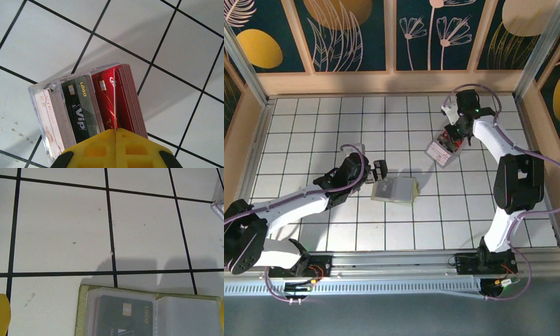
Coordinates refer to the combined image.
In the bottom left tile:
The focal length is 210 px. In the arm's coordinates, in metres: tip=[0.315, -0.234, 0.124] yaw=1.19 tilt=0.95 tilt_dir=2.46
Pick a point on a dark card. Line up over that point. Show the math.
Dark card: at (121, 326)
Spot straight below the gripper: (64, 314)
Offset right in the image ≈ 0.050 m
Offset up in the image ≈ -0.009 m
Image right, in the arm's axes = (cos(yaw), sin(yaw)) = (cos(1.19), sin(1.19)) = (0.372, 0.928)
Image up, in the arm's axes = (-sin(yaw), cos(yaw)) = (-0.928, 0.372)
Move = offset right × image right + offset up × image up = 0.050 × (0.372, 0.928) + (-0.009) × (-0.928, 0.372) = (0.027, 0.043) m
Target = tip + move = (0.315, -0.234) + (0.027, 0.043) = (0.342, -0.191) m
Distance to move = √(0.027² + 0.043²) = 0.051 m
Lined up before moving (within 0.02 m)? 0.051 ≥ 0.02, so no
